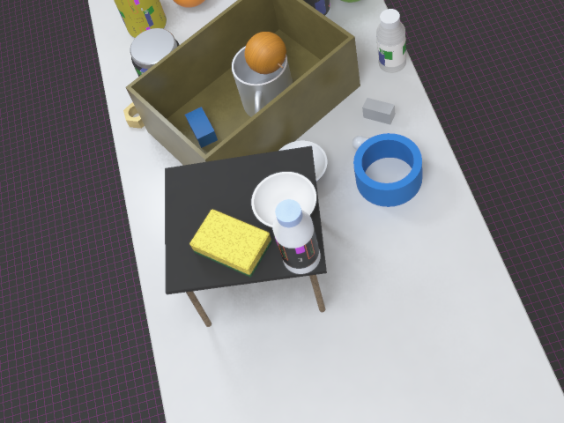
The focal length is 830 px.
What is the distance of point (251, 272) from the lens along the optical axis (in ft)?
3.416

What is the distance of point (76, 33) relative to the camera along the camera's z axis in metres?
2.824

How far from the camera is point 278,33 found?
1.447 metres

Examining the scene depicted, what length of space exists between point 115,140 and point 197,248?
41.4cm

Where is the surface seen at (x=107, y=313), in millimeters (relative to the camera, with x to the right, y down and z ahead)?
(-479, 279, 2272)

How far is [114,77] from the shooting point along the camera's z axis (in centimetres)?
145.9

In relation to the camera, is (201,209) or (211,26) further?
(211,26)

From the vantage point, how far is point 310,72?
48.92 inches

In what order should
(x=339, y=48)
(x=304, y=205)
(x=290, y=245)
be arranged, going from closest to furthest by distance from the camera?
1. (x=290, y=245)
2. (x=304, y=205)
3. (x=339, y=48)

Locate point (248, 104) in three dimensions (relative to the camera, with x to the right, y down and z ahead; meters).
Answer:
(-0.054, -0.171, 1.334)

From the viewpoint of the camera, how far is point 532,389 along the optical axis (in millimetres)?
1081

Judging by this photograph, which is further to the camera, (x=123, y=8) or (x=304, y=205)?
(x=123, y=8)

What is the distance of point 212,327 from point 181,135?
0.284m

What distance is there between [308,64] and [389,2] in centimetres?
137.5

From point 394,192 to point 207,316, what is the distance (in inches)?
12.70

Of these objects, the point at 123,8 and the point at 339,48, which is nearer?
the point at 339,48

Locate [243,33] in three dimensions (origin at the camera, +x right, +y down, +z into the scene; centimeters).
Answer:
(-6.4, -29.8, 139.2)

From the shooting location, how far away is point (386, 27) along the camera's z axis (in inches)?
50.81

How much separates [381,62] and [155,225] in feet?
1.477

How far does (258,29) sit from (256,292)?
47.2 centimetres

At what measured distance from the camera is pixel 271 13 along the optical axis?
1412mm

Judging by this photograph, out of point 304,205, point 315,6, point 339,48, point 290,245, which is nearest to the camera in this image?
point 290,245

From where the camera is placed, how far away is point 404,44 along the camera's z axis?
1.331 m
